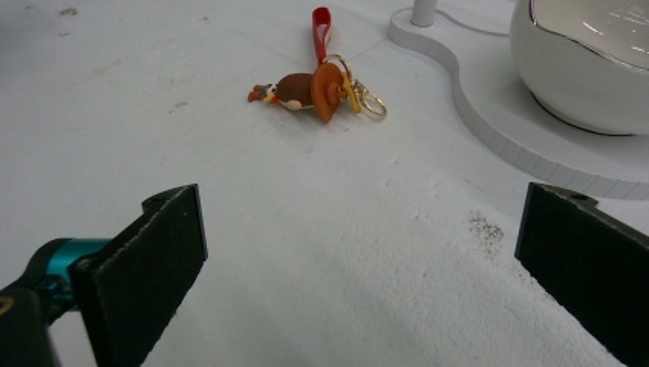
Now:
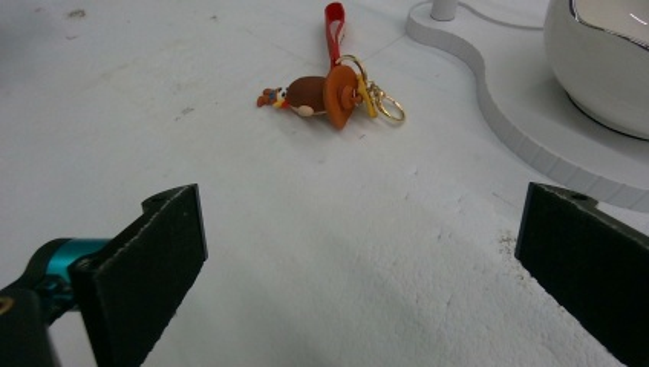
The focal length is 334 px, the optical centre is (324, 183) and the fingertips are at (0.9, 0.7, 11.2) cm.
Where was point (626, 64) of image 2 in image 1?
[578, 65]
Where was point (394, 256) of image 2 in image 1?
[375, 234]
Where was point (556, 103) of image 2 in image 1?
[521, 100]
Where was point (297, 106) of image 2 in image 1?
[286, 100]
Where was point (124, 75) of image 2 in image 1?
[118, 71]
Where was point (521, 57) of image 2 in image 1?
[491, 60]
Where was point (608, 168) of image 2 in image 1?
[565, 157]
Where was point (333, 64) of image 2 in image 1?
[320, 62]
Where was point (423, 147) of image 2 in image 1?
[402, 139]
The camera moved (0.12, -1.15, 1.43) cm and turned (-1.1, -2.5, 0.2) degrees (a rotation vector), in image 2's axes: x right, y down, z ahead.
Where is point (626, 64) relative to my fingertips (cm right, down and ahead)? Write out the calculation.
In image 1: (578, 65)
Lens distortion: small
Corrected for the turn = (578, 65) rotated by (1.1, 2.5, -0.2) degrees = (603, 52)
Shift in x = 603 - 626 = -23 px
Pixels from centre = 603 - 324 = 279 px
Depth = (focal length * move right - pixels from centre * move ahead) / shift = (334 * 0.12 - 279 * 1.43) / (-23) = (40.08 - 398.97) / (-23) = -358.89 / (-23) = 15.6 cm
Right of the camera ~ 14.3 cm
Down from the camera ~ -5.6 cm
Offset = (right, down, depth) - fingertips = (14.3, -5.6, 15.6) - (0.9, 0.7, 11.2) = (13.4, -6.3, 4.4) cm
Is that point where the fingertips would close? no
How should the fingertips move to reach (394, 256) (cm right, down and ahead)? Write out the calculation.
In image 1: (375, 234)
Lens distortion: small
Corrected for the turn = (375, 234) rotated by (1.1, 2.5, -0.2) degrees = (390, 228)
Shift in y = 228 - 256 = -28 px
Pixels from centre = 228 - 183 = 45 px
Depth = (focal length * move down - pixels from centre * move ahead) / shift = (334 * (-1.15) - 45 * 1.43) / (-28) = (-384.1 - 64.35) / (-28) = -448.45 / (-28) = 16.0 cm
Right of the camera = (x - centre x) * depth / focal length = (394 - 324) * 16.0 / 334 = 3.4 cm
Down from the camera = (y - centre y) * depth / focal length = (256 - 183) * 16.0 / 334 = 3.5 cm
Offset = (right, down, depth) - fingertips = (3.4, 3.5, 16.0) - (0.9, 0.7, 11.2) = (2.5, 2.8, 4.8) cm
Is that point where the fingertips would close? no
